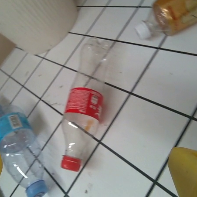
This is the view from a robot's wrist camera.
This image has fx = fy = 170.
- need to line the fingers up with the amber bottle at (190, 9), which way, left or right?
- Going by the photo, right.
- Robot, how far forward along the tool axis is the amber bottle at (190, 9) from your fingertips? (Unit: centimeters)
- That'd be 22.5 centimeters.
